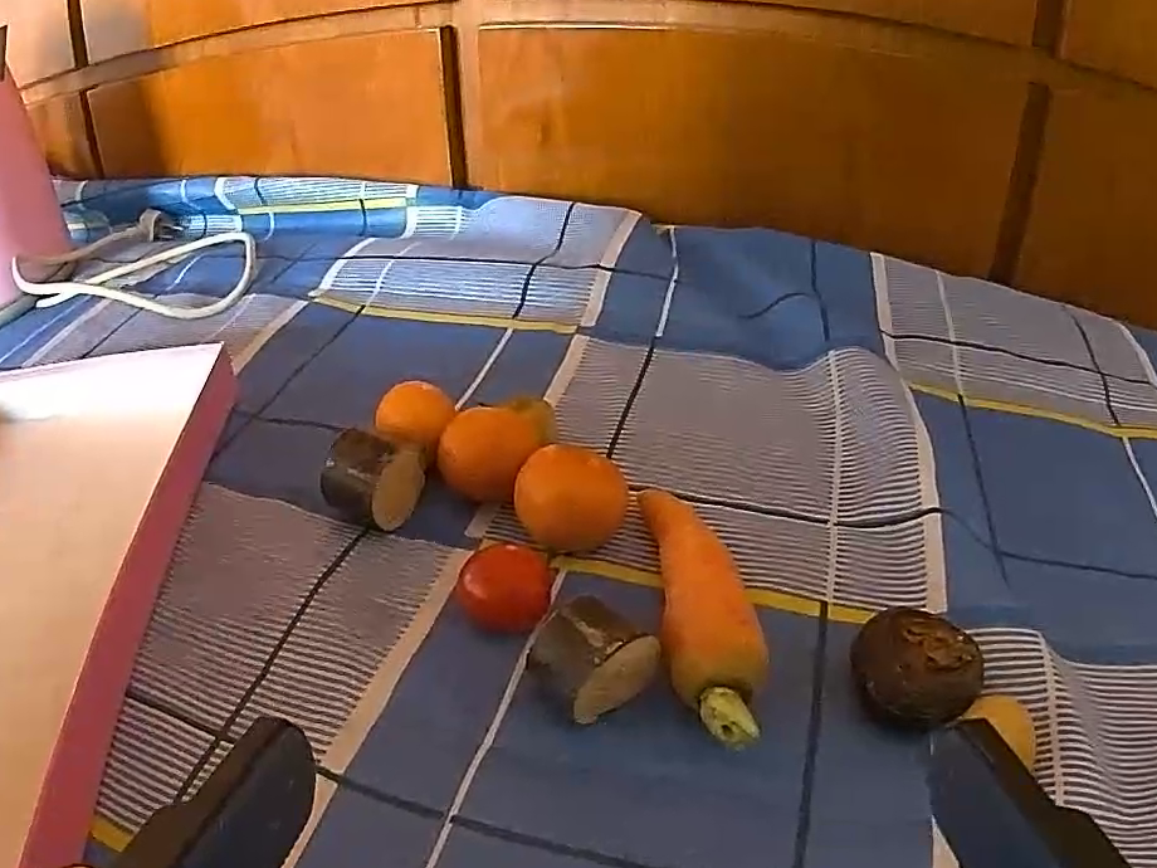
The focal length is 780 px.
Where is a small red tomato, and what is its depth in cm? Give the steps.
Location: (506, 588)
Endpoints: (457, 580), (552, 597)
Size in the image = sqrt((552 - 457)^2 + (597 - 580)^2) = 97 px
Physical size ≈ 3.1 cm
Distance from the camera = focal length * physical size / size in the image = 780 * 3.1 / 97 = 24.9 cm
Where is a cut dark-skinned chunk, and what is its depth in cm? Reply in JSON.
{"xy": [596, 659], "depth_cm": 21.0}
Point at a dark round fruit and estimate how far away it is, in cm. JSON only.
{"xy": [917, 666], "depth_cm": 21.7}
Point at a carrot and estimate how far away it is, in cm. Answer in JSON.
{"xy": [703, 613], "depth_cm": 22.7}
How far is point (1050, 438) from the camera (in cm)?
34.0
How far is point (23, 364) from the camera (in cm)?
38.3
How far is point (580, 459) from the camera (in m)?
0.275
